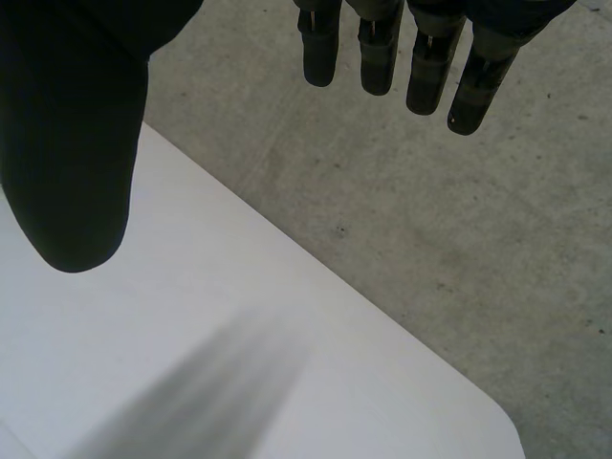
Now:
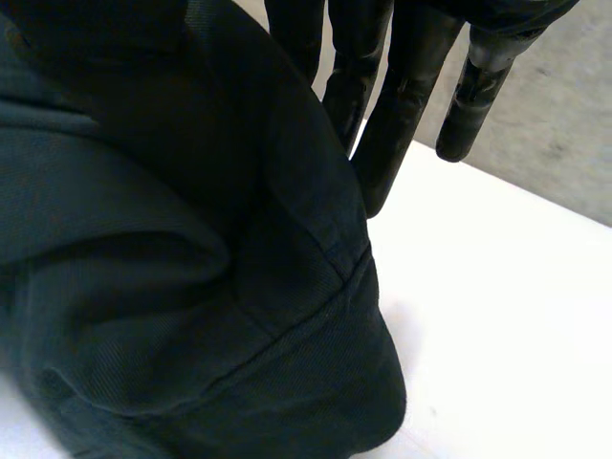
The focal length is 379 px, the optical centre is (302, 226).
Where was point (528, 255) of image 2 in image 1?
[279, 320]
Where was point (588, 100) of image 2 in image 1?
[364, 198]
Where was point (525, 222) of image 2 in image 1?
[296, 288]
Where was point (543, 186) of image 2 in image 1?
[328, 258]
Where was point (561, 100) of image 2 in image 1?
[348, 193]
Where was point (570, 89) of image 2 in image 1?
[354, 186]
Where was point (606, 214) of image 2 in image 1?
[367, 288]
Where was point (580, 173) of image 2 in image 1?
[354, 253]
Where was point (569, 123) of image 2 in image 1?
[351, 212]
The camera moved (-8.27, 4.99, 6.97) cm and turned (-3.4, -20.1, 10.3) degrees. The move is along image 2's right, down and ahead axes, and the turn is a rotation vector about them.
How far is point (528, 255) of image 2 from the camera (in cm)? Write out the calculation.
Same point in image 1: (279, 320)
Lens distortion: small
Without the rotation = (279, 320) rotated by (3.4, 20.1, -10.3) degrees = (430, 291)
Parallax in x = 430 - 528 = -98 px
Pixels from centre = 430 - 302 = 128 px
Depth = (focal length * move right - pixels from centre * move ahead) / parallax = (379 * (-8.27) - 128 * 6.97) / (-98) = (-3134.33 - 892.16) / (-98) = -4026.49 / (-98) = 41.1 cm
